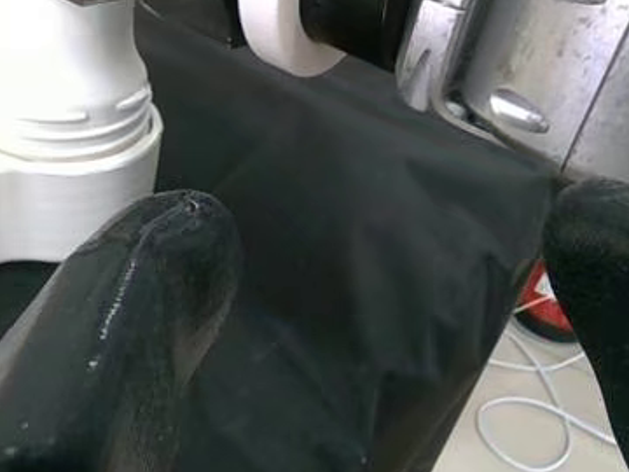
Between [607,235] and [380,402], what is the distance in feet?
0.396

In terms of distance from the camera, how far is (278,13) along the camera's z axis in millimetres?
129

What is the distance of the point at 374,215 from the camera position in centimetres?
25.6

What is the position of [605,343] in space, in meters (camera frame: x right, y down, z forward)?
(0.035, 0.013, 0.086)

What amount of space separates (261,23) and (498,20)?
0.044 metres

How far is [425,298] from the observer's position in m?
0.229

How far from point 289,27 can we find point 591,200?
70 mm

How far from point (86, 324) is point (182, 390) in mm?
23

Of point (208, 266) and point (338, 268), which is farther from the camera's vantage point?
point (338, 268)

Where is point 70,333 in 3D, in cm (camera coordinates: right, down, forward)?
(-2.1, 0.8, 6.3)

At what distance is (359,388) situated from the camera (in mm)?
195

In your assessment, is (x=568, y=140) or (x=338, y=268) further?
(x=338, y=268)

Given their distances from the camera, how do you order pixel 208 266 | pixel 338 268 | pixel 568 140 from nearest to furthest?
pixel 208 266 → pixel 568 140 → pixel 338 268

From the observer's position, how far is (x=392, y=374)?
203 millimetres

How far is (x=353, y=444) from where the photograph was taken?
0.597ft

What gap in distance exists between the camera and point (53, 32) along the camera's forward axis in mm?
174

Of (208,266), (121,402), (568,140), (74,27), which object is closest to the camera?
(121,402)

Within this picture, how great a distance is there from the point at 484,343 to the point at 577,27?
13.5 centimetres

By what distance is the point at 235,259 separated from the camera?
0.331ft

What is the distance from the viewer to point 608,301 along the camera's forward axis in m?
0.084

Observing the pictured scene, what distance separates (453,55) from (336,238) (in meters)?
0.121

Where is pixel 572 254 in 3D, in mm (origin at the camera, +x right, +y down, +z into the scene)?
(33, 2, 91)

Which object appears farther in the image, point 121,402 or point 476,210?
point 476,210
